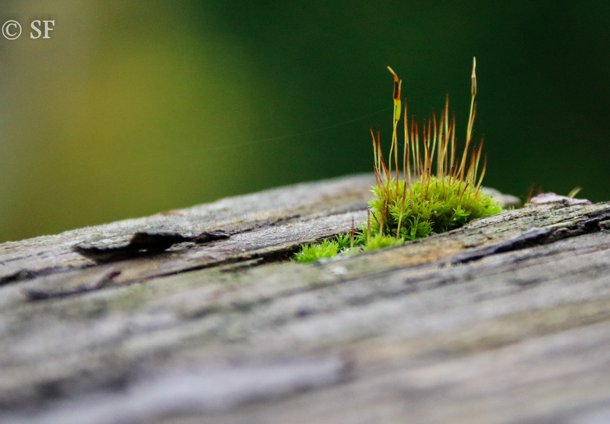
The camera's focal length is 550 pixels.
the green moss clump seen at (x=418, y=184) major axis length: 3.5 centimetres
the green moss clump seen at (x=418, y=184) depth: 8.6 centimetres
